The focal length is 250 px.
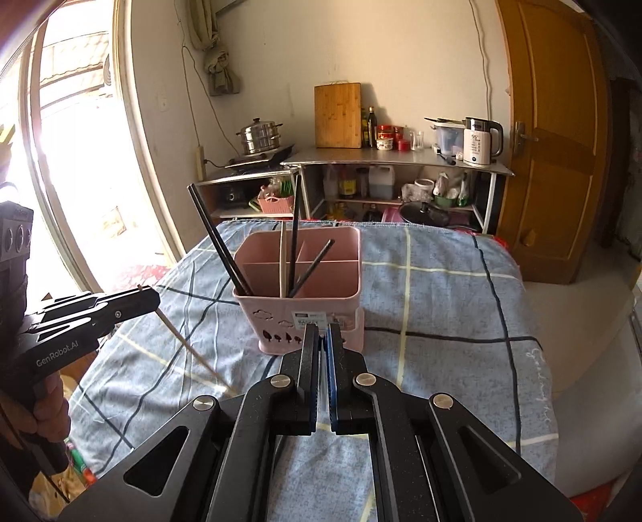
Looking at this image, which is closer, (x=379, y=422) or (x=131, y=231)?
(x=379, y=422)

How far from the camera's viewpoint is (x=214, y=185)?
60.70 inches

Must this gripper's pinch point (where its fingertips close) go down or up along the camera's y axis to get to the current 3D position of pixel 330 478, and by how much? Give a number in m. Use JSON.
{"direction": "down", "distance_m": 0.177}

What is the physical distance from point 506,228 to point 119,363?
1705 mm

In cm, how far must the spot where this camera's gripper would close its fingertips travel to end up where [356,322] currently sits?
15.4

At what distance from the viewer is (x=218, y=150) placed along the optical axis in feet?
5.016

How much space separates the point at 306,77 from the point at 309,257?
5.142ft

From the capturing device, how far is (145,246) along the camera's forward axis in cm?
241.8

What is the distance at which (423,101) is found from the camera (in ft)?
3.760

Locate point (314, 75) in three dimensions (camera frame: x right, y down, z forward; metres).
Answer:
(-0.033, -1.263, 1.246)

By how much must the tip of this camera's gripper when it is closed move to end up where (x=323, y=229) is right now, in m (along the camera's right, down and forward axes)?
(0.004, -0.087, 0.181)

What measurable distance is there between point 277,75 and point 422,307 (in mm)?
1738

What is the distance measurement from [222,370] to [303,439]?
0.496ft

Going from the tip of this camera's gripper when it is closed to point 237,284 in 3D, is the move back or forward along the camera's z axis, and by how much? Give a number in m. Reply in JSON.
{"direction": "forward", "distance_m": 0.152}

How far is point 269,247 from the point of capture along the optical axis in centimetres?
32.8

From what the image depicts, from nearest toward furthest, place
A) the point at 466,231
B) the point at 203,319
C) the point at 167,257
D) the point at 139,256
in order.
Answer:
the point at 203,319 → the point at 466,231 → the point at 167,257 → the point at 139,256

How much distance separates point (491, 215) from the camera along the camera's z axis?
3.408 feet

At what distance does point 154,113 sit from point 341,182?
4.189ft

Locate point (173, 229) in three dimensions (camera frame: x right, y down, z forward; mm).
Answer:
(-930, -257, 1370)

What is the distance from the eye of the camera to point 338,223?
601 millimetres

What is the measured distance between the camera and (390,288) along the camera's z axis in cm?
40.2

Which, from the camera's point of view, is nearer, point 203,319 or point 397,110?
point 203,319

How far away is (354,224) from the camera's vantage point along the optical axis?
1.945 feet

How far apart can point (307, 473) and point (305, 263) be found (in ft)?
0.784

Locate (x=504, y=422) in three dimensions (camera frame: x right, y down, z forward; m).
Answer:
(0.215, 0.177, 0.183)

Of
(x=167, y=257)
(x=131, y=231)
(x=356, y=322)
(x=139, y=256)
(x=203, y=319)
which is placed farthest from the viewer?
(x=131, y=231)

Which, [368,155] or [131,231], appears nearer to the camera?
[368,155]
